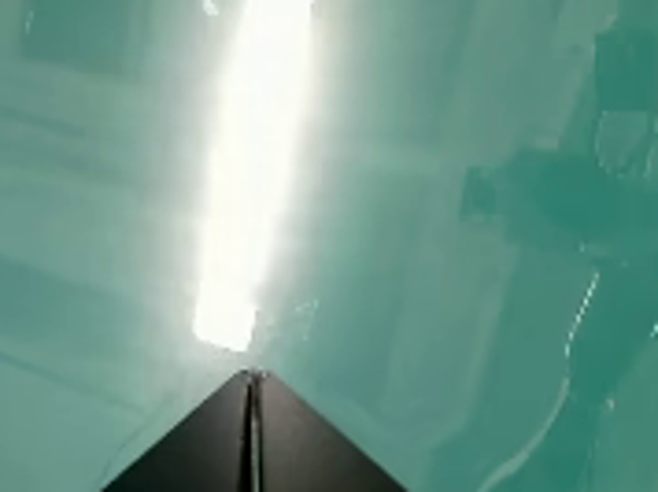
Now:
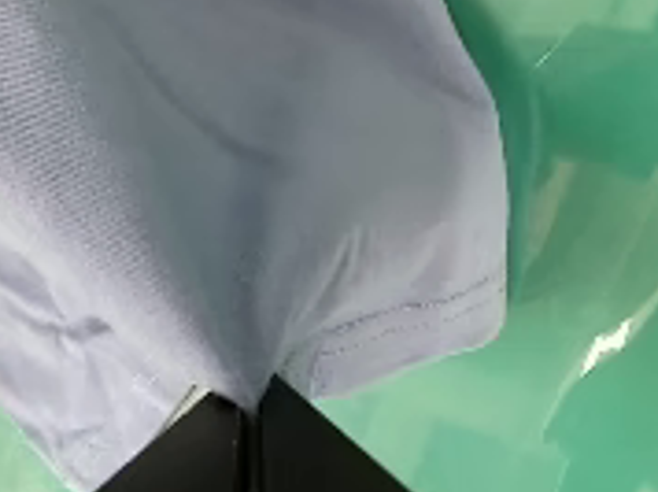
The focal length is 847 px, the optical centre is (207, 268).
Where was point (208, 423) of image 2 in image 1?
on the gripper
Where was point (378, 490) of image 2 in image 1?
on the gripper
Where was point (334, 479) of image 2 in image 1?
on the gripper
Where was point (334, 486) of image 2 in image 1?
on the gripper
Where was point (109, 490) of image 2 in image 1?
on the gripper
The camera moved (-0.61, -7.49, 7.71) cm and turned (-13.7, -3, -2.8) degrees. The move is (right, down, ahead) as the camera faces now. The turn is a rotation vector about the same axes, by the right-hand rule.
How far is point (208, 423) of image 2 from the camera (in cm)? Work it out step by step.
Same point in image 1: it moves with the camera, so can't triangulate
Depth: about 13.5 cm
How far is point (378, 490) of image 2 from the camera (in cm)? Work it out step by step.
Same point in image 1: it moves with the camera, so can't triangulate
Depth: about 11.3 cm
